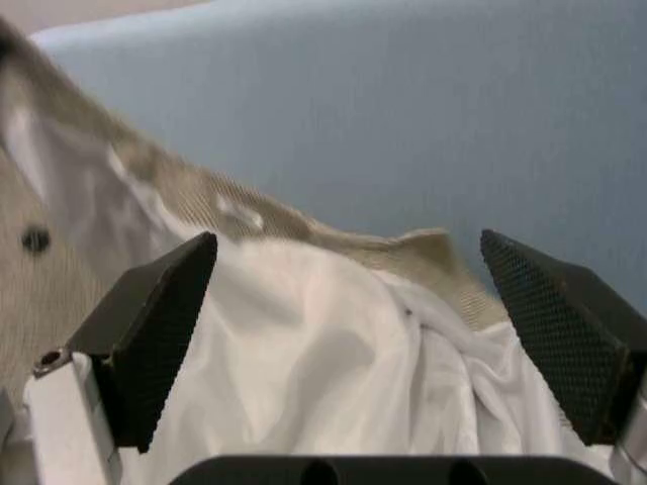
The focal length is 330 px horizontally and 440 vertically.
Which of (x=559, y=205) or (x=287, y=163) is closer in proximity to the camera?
(x=559, y=205)

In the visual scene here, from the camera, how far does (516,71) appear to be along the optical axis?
1.270ft

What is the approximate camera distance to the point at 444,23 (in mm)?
410

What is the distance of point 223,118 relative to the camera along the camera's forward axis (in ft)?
2.253

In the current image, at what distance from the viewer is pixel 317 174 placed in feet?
1.989

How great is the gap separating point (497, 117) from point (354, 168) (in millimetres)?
223

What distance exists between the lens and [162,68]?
2.414ft

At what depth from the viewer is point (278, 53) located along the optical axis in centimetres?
55.7

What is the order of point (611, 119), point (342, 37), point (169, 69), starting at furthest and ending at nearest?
point (169, 69) > point (342, 37) > point (611, 119)

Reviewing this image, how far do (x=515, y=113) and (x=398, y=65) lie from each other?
0.517 feet

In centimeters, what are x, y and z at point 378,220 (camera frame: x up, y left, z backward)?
(3.1, -10.1, -57.1)

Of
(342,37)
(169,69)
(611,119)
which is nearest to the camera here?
(611,119)

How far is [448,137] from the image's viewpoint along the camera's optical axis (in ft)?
1.502

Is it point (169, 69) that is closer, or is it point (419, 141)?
point (419, 141)

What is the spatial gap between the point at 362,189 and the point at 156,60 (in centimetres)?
53.4

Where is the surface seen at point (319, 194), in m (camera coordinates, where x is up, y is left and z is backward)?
(0.071, 0.001, -0.620)

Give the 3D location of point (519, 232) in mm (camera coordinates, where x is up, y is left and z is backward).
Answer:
(12, -275, -452)

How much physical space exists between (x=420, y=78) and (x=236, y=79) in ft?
1.164

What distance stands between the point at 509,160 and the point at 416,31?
0.176 m

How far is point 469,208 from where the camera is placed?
18.82 inches

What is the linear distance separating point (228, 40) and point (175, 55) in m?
0.169

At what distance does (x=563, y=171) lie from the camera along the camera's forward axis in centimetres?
39.8

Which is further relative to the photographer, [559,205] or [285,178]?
[285,178]
